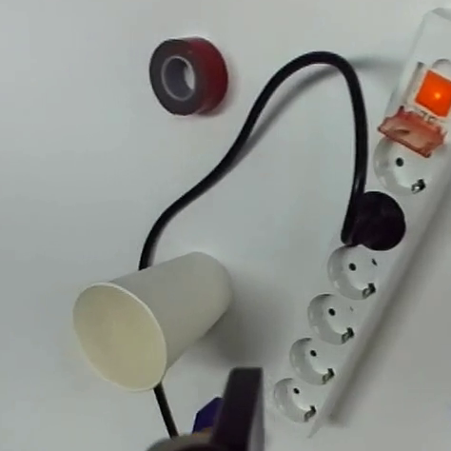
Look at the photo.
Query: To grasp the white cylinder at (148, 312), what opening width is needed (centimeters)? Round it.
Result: 8 centimeters.
